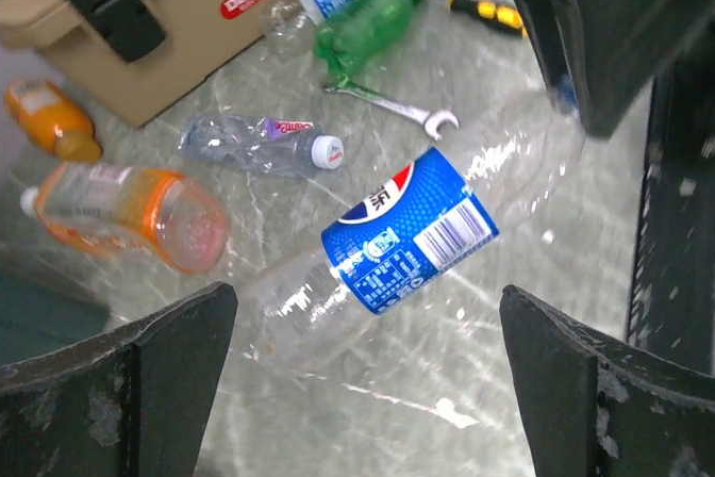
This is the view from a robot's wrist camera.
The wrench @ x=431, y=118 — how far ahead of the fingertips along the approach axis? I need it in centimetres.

31.7cm ahead.

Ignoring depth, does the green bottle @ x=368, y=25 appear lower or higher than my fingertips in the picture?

The green bottle @ x=368, y=25 is higher in the picture.

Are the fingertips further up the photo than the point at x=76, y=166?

No.

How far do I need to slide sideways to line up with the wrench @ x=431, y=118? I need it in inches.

It's 2.0in right.

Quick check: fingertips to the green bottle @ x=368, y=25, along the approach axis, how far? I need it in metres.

Estimated 0.394m.

